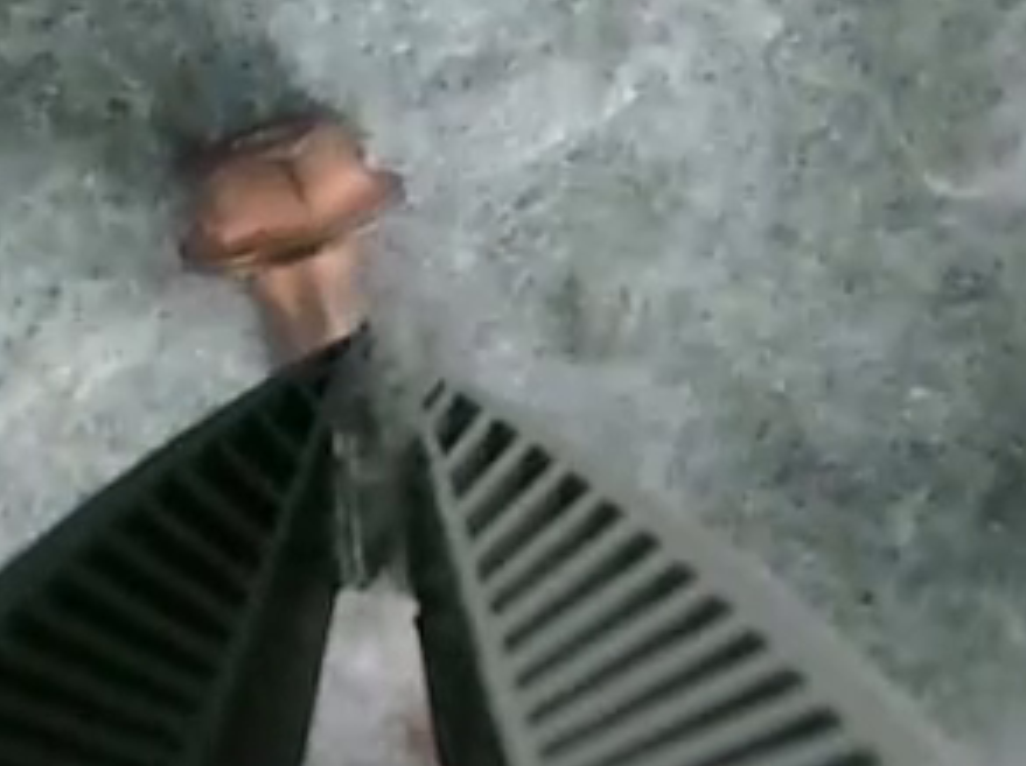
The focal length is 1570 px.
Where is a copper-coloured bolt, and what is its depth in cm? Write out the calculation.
Pixel: (288, 211)
Endpoints: (216, 140), (366, 296)
Size in the image = sqrt((366 - 216)^2 + (296 - 140)^2) = 216 px
Real size ≈ 2.0 cm
Depth = focal length * real size / size in the image = 1570 * 2.0 / 216 = 14.5 cm
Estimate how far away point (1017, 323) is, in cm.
16.2
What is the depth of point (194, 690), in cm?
9.2
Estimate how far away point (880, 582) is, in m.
0.162
